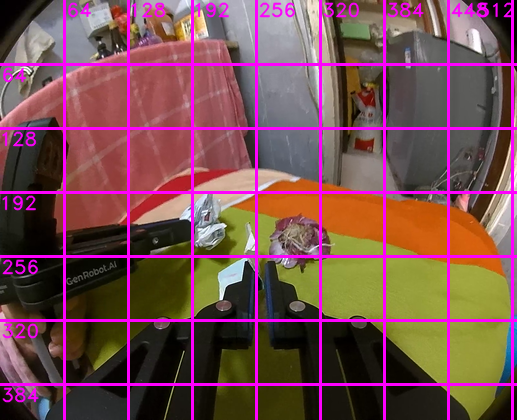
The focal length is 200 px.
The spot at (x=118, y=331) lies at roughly 11.6 centimetres from the camera.
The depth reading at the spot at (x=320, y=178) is 61.1 centimetres.
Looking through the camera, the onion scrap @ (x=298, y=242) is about 14.8 centimetres away.
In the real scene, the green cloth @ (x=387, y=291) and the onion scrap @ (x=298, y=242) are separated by 7.8 centimetres, point to point.
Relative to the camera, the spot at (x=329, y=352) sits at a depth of 5.0 centimetres.
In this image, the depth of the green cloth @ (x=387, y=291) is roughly 11.1 centimetres.
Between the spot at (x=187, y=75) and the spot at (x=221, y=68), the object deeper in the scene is the spot at (x=221, y=68).
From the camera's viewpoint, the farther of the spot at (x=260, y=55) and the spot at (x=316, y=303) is the spot at (x=260, y=55).
